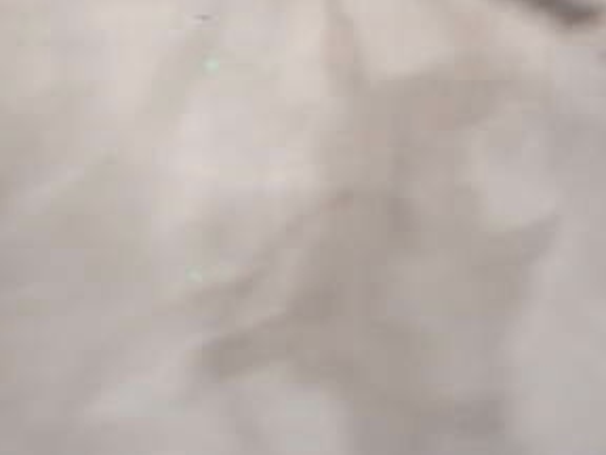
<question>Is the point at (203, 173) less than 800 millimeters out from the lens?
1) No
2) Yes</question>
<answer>2</answer>
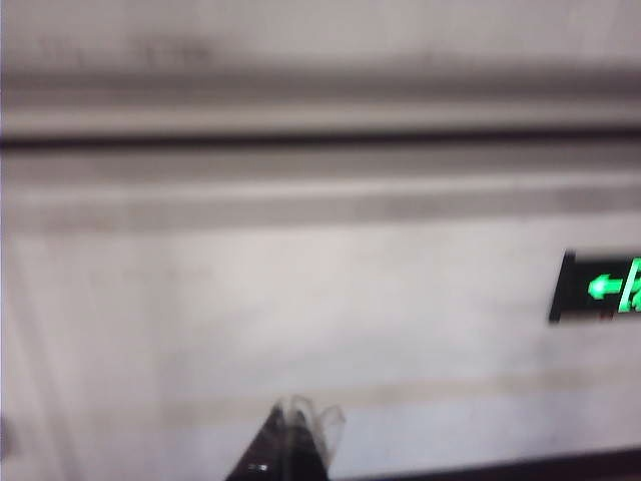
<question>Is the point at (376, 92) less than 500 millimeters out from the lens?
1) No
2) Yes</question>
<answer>1</answer>
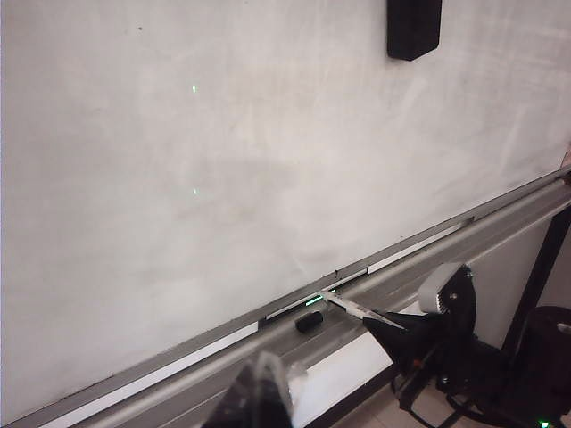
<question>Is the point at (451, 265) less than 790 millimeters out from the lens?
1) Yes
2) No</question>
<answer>1</answer>
